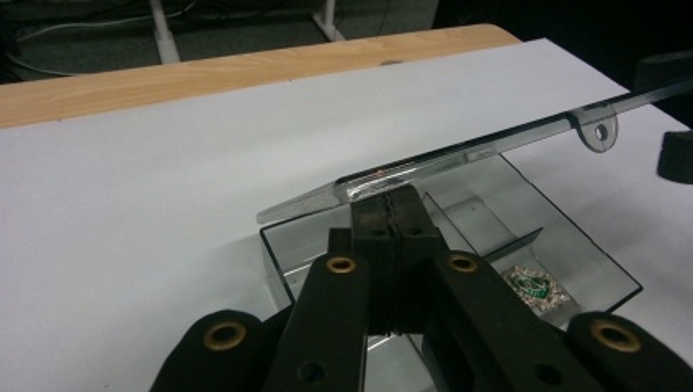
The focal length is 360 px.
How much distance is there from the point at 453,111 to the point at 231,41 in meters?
1.519

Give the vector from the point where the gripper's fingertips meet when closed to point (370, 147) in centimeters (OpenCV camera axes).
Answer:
(1.1, -5.0, 19.8)

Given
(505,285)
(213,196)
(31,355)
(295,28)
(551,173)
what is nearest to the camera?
(505,285)

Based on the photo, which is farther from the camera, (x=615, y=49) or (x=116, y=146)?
(x=615, y=49)

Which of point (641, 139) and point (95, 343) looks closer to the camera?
point (95, 343)

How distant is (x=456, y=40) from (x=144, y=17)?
5.432ft

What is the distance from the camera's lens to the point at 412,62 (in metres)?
0.419

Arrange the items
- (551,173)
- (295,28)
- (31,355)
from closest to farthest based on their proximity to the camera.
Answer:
1. (31,355)
2. (551,173)
3. (295,28)

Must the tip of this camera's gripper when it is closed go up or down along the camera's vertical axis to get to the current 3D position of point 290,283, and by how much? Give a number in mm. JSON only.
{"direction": "down", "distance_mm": 46}

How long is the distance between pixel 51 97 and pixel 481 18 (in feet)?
4.190

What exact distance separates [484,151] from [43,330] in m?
0.231

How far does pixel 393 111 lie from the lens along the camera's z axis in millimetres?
351

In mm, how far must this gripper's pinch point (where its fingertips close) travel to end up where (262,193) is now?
166

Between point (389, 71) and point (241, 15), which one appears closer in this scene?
point (389, 71)

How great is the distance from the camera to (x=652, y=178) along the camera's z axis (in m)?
0.337

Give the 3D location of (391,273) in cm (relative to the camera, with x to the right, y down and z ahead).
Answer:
(1.0, 1.7, 7.8)

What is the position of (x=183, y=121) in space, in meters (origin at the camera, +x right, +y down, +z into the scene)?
(-0.139, -0.064, 0.302)

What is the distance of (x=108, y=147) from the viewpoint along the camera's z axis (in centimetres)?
27.2

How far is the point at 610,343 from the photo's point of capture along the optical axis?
2.15 inches

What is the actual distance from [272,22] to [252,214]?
1791 millimetres

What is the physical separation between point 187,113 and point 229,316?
29.0cm

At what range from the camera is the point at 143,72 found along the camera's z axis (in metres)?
0.370

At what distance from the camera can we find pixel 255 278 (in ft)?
0.719

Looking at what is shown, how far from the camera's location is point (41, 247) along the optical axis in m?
0.213

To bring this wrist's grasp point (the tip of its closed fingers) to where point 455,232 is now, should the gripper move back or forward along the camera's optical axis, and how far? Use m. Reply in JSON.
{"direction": "forward", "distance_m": 0.147}

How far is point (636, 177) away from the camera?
33.5cm

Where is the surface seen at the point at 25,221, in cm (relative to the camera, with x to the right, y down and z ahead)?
(-20.4, 1.6, 22.3)
